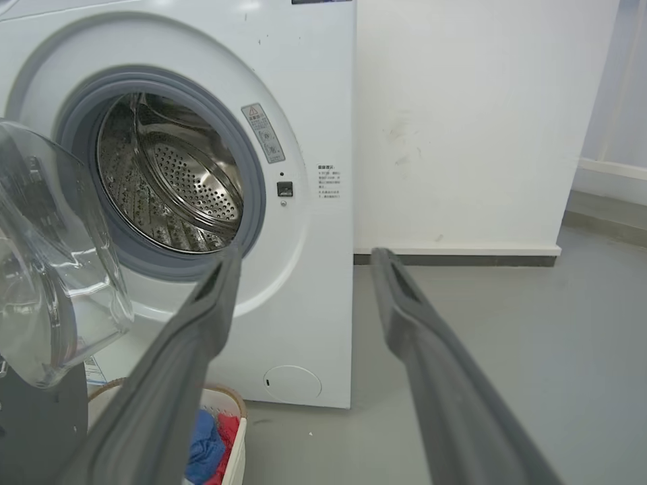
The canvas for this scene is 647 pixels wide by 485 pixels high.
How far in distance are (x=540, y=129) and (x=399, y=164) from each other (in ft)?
1.31

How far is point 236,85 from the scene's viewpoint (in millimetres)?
413

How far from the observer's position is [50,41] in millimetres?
390

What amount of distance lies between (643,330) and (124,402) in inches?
47.32

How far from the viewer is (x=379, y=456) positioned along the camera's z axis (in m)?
0.61

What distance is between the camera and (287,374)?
2.078ft

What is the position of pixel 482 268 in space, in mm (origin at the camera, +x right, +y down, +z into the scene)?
(532, 87, 1158)

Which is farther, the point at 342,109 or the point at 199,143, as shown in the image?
the point at 199,143

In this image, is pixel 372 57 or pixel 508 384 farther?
pixel 372 57

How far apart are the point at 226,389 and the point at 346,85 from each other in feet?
1.67

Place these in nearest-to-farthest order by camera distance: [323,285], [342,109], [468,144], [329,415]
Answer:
[342,109]
[323,285]
[329,415]
[468,144]

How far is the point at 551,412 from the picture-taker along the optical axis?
68.8 cm

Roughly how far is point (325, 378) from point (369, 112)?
724 mm

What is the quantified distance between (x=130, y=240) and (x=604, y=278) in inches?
52.68

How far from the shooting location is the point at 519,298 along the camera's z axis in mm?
1010

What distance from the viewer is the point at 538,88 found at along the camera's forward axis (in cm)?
91.9

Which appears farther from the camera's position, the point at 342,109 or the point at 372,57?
the point at 372,57

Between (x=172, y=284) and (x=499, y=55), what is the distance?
3.206 ft

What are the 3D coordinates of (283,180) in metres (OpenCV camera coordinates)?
(-0.058, -0.089, 0.467)

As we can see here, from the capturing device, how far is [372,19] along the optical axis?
855 millimetres

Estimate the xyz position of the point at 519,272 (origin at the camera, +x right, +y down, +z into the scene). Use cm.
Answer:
(64.2, 9.8, 112.8)

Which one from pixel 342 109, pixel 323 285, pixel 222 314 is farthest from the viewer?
pixel 323 285

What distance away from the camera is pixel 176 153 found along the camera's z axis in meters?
0.85
